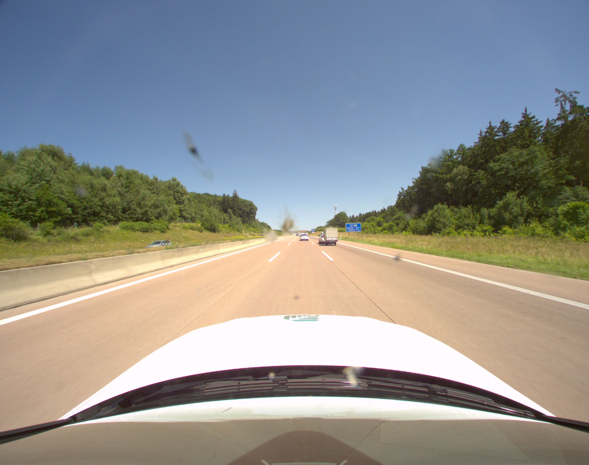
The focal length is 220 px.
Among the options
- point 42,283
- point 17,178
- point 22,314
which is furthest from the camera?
point 17,178

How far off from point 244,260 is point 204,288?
21.4 feet

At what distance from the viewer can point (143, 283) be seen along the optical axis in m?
7.18

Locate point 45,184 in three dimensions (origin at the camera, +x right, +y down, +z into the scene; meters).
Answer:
(-37.68, -6.92, 32.82)

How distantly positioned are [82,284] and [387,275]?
31.2 ft

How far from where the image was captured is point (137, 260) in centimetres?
889

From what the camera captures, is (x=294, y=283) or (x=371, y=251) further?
(x=371, y=251)

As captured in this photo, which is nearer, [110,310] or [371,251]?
[110,310]

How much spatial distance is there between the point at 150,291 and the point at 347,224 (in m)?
48.2

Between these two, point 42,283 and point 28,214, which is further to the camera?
point 28,214

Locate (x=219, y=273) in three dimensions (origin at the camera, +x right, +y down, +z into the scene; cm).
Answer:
(-308, 164, 855)

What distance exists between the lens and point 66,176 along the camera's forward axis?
140ft

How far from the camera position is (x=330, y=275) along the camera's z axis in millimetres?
7835

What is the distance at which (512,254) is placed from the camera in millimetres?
12462

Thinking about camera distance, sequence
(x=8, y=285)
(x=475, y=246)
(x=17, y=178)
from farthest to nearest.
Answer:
(x=17, y=178)
(x=475, y=246)
(x=8, y=285)

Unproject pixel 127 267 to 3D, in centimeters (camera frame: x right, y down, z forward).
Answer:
(-645, 134, 831)

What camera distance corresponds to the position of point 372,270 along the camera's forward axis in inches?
344

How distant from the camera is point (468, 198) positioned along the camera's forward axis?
59087 mm

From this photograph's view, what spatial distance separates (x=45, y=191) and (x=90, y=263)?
40510 millimetres

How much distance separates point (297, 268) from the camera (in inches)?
381

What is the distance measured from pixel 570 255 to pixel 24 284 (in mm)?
20301

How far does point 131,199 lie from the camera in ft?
183

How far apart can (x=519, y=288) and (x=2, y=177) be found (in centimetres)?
5735
